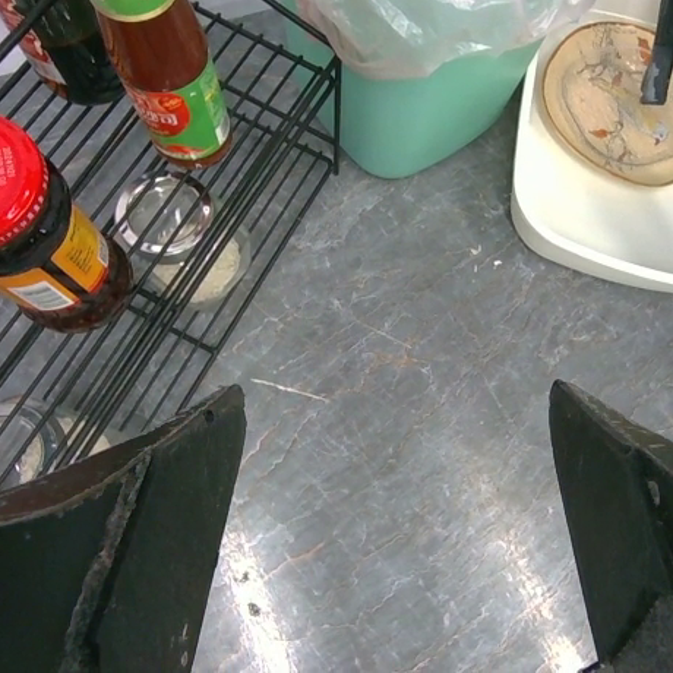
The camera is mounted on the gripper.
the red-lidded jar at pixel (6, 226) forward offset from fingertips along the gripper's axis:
10 centimeters.
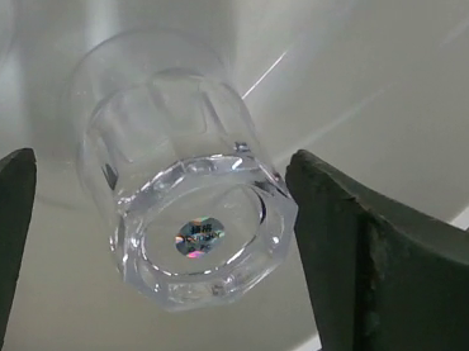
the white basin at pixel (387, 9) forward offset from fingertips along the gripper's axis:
5 centimeters.
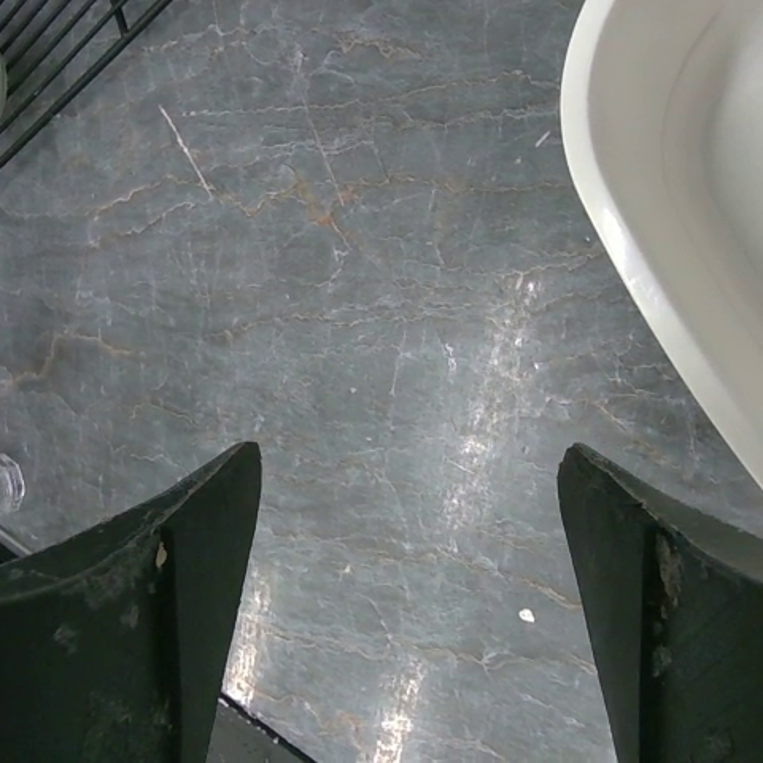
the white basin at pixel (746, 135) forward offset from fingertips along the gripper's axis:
13 centimeters.
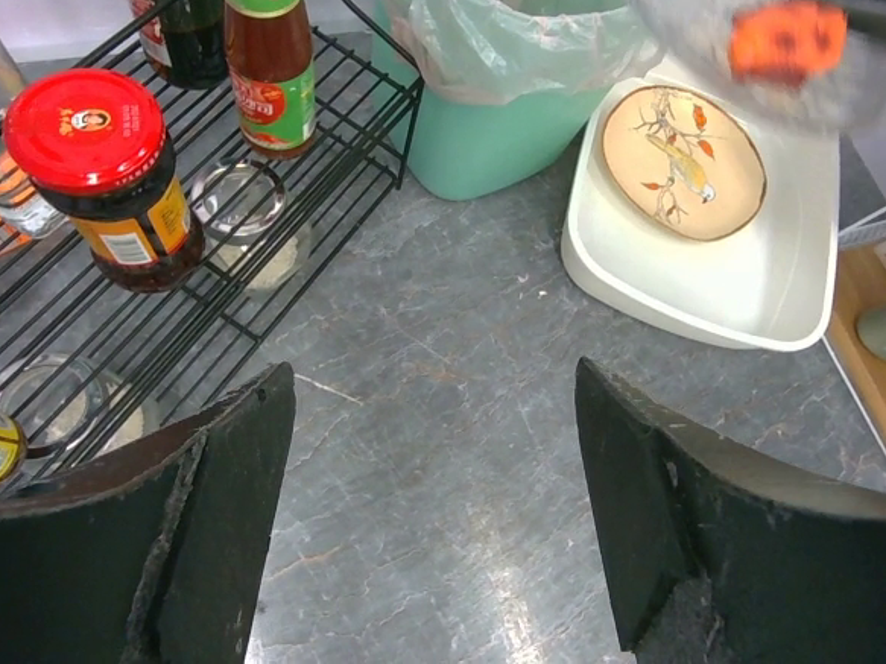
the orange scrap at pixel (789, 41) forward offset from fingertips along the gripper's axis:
16 centimeters.
